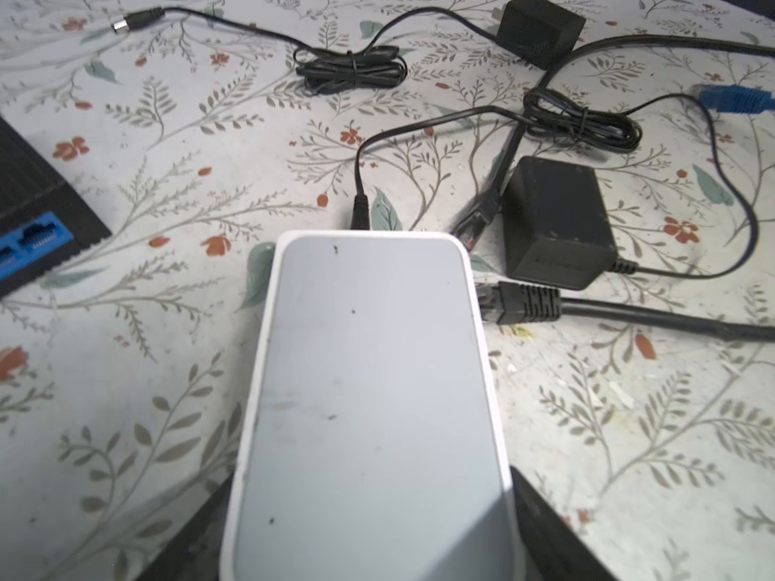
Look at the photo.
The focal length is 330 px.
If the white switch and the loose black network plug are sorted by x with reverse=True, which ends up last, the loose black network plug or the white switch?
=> the white switch
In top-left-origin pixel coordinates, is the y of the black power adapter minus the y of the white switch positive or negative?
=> negative
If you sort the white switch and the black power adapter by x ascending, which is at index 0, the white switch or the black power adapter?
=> the white switch
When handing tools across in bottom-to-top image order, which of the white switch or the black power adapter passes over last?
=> the black power adapter
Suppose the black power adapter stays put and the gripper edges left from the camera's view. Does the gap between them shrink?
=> no
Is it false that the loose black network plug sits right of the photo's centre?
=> no
